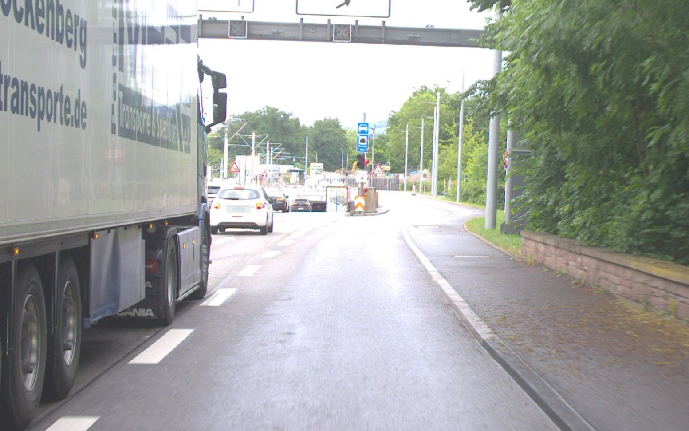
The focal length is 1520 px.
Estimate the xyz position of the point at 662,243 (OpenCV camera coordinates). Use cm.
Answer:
(396, 34, 1890)

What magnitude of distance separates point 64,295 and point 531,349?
5098 mm

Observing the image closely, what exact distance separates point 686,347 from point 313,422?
5.02 metres

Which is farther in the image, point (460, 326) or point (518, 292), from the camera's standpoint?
point (518, 292)

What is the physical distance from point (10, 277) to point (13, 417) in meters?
0.78

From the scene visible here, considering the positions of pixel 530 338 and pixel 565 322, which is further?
pixel 565 322

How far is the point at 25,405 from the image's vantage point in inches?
344

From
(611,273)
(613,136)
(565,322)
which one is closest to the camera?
(565,322)

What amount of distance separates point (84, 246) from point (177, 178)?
492 centimetres

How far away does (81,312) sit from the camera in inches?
415

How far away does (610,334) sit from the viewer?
584 inches

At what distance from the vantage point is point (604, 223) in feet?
75.2

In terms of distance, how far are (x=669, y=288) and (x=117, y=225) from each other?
7.28 meters

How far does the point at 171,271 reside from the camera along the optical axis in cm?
1554

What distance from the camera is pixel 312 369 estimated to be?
1251cm

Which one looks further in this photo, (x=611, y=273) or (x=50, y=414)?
(x=611, y=273)

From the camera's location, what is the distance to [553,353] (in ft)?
43.2

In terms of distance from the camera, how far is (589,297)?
1935 cm

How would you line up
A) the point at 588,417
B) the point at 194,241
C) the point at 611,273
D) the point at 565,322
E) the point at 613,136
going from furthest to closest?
the point at 613,136 > the point at 611,273 > the point at 194,241 > the point at 565,322 > the point at 588,417

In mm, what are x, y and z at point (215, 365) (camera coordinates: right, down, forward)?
(-1078, 1249, 12736)

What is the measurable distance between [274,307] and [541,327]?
4.07m

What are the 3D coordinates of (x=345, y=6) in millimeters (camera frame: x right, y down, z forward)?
(25, -5675, 41506)

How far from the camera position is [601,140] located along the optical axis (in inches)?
835
